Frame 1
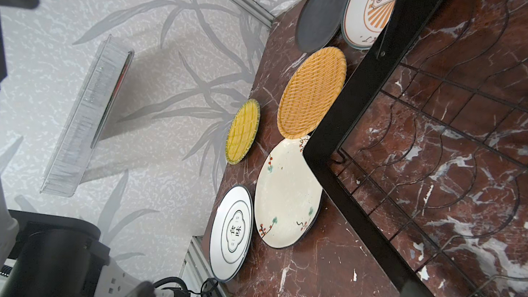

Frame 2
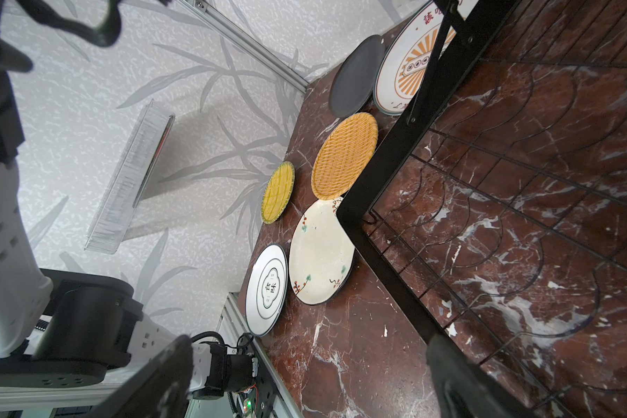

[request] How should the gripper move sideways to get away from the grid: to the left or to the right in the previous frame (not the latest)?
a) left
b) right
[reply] a
